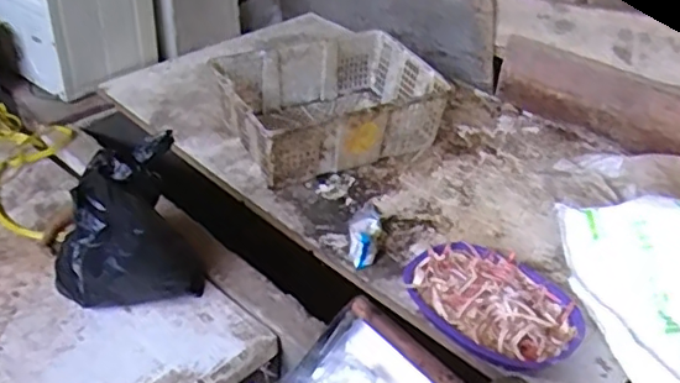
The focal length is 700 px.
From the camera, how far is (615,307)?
1.180 metres

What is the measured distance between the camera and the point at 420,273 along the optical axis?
122.5 cm

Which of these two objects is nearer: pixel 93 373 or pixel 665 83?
pixel 93 373

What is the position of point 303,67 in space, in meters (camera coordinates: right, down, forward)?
(-0.091, -0.310, 1.750)

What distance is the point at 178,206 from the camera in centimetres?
157.1

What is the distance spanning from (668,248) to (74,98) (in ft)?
4.673

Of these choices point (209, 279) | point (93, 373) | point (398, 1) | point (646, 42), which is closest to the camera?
point (93, 373)

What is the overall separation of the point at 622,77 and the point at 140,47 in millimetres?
1231

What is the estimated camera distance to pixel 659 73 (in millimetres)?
1618

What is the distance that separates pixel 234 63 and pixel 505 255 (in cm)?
80.9

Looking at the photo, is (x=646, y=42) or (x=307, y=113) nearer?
(x=646, y=42)

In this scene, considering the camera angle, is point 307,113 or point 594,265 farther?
point 307,113

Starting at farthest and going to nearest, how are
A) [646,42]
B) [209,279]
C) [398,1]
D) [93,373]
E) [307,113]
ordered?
[398,1]
[307,113]
[646,42]
[209,279]
[93,373]

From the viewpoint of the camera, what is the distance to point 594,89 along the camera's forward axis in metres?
1.741

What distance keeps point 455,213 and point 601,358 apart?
0.433 metres

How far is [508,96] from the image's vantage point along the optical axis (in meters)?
1.895

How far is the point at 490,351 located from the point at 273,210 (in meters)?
0.556

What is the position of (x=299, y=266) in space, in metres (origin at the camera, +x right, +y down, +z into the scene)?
(-0.098, 0.183, 1.712)

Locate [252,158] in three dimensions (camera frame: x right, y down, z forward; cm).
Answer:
(-19.8, -7.4, 158.9)

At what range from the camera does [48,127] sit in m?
1.729

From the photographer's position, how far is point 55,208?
147.6 centimetres

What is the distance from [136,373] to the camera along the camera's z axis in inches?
45.07

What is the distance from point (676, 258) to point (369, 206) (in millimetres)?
567
